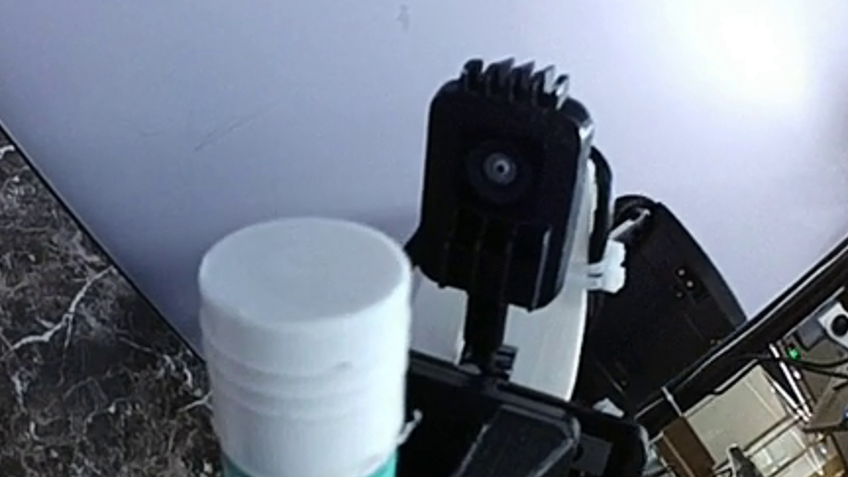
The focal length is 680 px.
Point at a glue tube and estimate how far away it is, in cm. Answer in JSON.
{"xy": [303, 297], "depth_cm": 6.8}
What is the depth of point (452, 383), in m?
0.159
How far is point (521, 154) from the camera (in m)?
0.139
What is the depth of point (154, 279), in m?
0.772
